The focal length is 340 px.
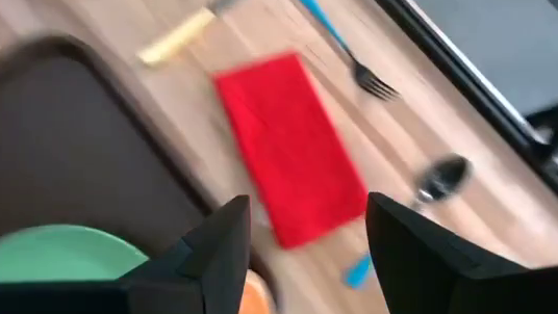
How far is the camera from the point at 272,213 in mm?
382

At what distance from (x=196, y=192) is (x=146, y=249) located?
8.3 centimetres

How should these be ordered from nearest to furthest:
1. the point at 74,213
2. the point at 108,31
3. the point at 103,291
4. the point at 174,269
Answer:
the point at 103,291
the point at 174,269
the point at 74,213
the point at 108,31

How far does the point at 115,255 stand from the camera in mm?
357

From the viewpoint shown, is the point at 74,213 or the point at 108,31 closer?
the point at 74,213

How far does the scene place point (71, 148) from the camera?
39.8 centimetres

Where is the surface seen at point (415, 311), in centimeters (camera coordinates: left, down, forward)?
(-3.0, 3.4, 7.5)

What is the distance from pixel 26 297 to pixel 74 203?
410 mm

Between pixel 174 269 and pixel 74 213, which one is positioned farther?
pixel 74 213

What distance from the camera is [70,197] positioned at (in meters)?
0.39

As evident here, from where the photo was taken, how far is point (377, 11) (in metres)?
0.46

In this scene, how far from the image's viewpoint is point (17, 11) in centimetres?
42.8

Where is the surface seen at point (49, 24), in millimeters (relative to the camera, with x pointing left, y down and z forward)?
(296, -171, 428)

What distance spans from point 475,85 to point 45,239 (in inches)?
20.98

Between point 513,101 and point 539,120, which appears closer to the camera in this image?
point 539,120

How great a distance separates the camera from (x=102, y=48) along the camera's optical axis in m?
0.43

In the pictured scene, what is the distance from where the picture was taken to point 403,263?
3.12 inches

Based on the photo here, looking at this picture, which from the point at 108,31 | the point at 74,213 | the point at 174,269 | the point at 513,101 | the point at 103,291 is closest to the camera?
the point at 103,291

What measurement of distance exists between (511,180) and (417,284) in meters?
0.44

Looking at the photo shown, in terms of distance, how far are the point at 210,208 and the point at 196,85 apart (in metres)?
0.15

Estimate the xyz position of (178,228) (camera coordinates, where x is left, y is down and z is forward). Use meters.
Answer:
(0.115, 0.081, 0.388)

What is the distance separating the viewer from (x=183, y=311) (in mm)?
51

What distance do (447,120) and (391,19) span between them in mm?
155
